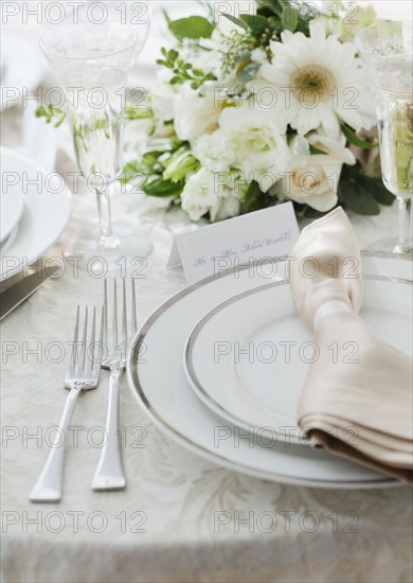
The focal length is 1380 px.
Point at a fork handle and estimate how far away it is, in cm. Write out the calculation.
Position in the image: (111, 445)
Edge pixels: (108, 489), (115, 370)
Size in the image = √((115 − 108)² + (489 − 370)²) = 119 px
Actual size ≈ 7.5 cm
Distance from the camera = focal length × actual size / size in the image = 1380 × 7.5 / 119 = 87.0 cm
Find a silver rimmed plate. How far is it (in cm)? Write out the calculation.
Position in the image: (199, 420)
Edge pixels: (150, 316), (347, 488)
Size in the image = √((347 − 150)² + (488 − 316)²) = 262 px
Actual size ≈ 16.6 cm
Distance from the camera = focal length × actual size / size in the image = 1380 × 16.6 / 262 = 87.4 cm
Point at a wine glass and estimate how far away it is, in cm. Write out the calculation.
Position in the image: (97, 125)
Edge pixels: (87, 21), (112, 269)
Size in the image = √((112 − 87)² + (269 − 21)²) = 249 px
Actual size ≈ 20.6 cm
Distance from the camera = focal length × actual size / size in the image = 1380 × 20.6 / 249 = 114.2 cm
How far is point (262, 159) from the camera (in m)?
1.180
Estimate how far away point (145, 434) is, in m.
0.913
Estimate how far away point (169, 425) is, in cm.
85.8
